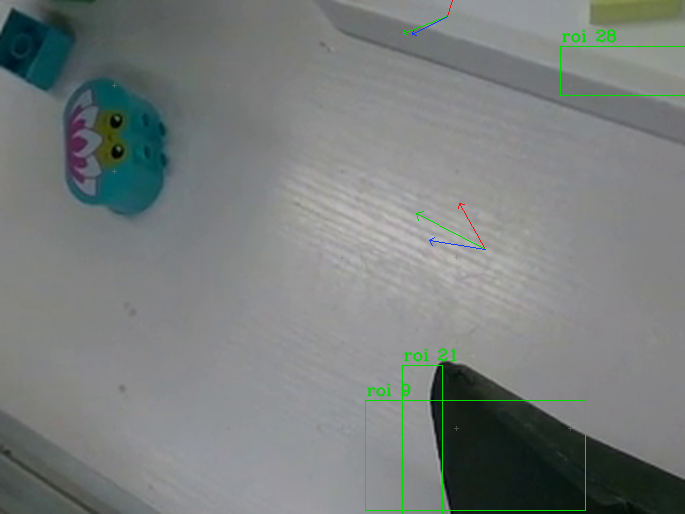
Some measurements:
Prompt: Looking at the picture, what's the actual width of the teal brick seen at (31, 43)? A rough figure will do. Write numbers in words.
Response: four centimetres

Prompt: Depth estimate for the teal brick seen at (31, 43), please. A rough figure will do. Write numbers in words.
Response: forty-two centimetres

